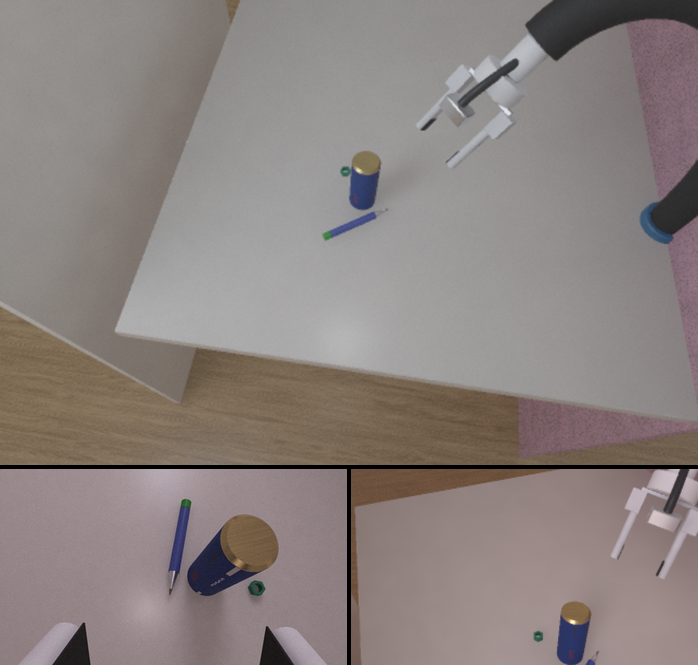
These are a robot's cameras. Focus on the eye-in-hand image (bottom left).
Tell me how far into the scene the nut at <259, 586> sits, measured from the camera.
Approximately 31.6 cm.
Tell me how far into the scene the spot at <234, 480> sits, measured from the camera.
Approximately 37.0 cm.
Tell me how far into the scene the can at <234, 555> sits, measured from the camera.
Approximately 17.8 cm.
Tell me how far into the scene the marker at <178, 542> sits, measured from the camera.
Approximately 30.3 cm.
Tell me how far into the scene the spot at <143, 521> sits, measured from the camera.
Approximately 32.0 cm.
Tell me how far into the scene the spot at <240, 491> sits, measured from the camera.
Approximately 36.5 cm.
